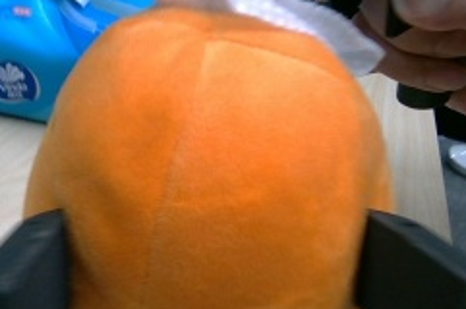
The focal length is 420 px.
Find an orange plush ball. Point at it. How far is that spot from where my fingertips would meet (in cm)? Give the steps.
Where the fingertips would meet: pixel (213, 234), depth: about 11.4 cm
Orange plush ball: pixel (203, 215), depth: about 7.7 cm
Ahead = object depth - fingertip depth = 7.7 - 11.4 = -3.7 cm
Right of the fingertips: about -0.5 cm
Down from the fingertips: about -0.6 cm
Distance = sqrt(ahead^2 + right^2 + down^2) = sqrt((-3.7)^2 + (-0.5)^2 + (-0.6)^2) = 3.8 cm
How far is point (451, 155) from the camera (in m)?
1.43
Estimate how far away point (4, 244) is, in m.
0.07
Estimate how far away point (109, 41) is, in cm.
8.9
